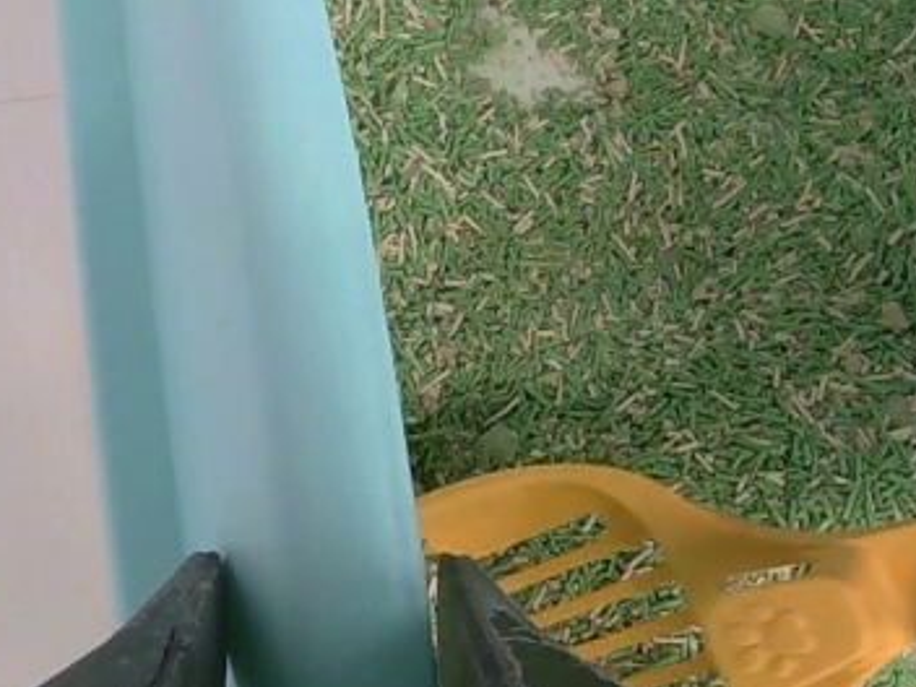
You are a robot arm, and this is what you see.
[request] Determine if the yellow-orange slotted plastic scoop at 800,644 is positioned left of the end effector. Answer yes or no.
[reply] No
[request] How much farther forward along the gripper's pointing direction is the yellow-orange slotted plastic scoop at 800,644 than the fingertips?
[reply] Approximately 8 mm
